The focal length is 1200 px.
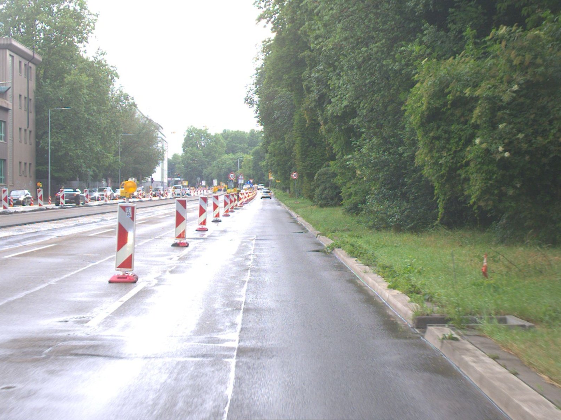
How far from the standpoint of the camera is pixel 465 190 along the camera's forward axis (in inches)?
1114

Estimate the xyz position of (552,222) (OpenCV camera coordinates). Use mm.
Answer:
(5858, 274, 25880)

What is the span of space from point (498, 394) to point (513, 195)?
2086cm

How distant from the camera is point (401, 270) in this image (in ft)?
60.1

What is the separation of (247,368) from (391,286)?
742 cm

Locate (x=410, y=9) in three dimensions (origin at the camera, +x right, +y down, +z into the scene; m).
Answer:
(3.63, -5.57, 33.61)

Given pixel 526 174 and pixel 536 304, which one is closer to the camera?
pixel 536 304

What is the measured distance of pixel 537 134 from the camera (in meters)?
24.9

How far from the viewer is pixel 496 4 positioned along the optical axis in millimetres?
32764

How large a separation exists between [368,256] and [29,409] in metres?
16.4

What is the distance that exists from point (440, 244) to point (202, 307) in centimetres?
1191

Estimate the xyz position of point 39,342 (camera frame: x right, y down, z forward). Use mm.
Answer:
(-2333, 1273, 11646)

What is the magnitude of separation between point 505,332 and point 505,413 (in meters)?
3.06

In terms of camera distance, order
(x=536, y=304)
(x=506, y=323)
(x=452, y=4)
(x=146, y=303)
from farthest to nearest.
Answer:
(x=452, y=4), (x=146, y=303), (x=536, y=304), (x=506, y=323)

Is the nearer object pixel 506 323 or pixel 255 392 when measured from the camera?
pixel 255 392

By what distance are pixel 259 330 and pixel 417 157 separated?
68.2 feet

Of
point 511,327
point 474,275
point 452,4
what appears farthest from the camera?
point 452,4

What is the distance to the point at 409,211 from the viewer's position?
33549 mm

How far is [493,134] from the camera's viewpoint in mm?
25184

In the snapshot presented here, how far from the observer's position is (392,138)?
1379 inches

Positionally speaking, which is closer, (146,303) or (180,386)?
(180,386)

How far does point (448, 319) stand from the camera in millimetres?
13038

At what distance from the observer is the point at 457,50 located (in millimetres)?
31198
